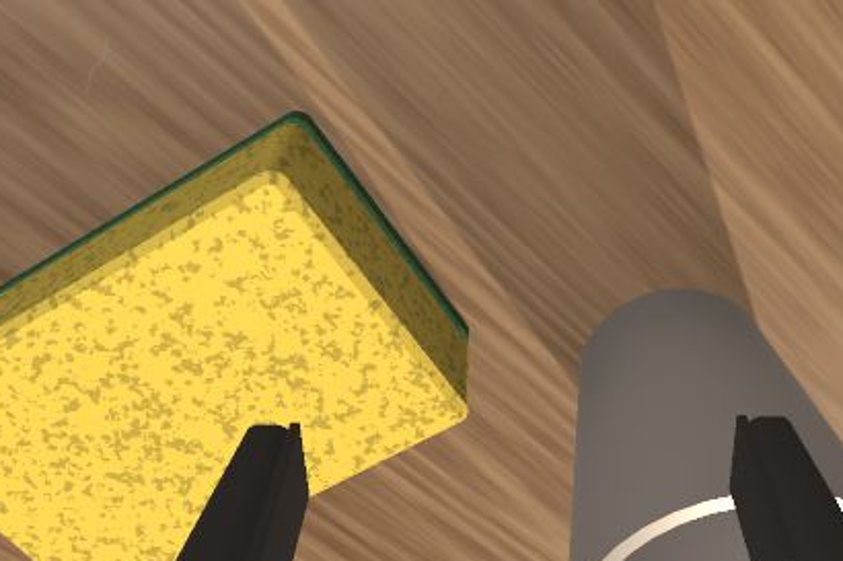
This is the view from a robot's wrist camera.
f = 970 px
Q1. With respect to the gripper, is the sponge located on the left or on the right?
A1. left

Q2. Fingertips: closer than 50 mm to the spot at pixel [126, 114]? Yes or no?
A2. no

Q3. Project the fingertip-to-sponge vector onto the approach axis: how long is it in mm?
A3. 44 mm

